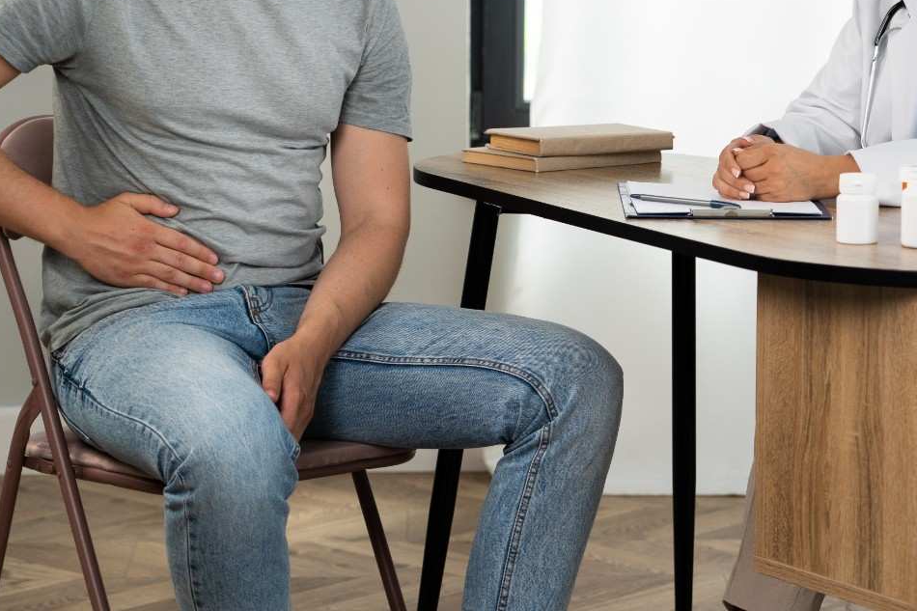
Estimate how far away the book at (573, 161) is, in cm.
534.0
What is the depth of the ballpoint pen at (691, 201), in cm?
486.2
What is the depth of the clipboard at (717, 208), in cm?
481.5
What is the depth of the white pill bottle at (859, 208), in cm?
460.8
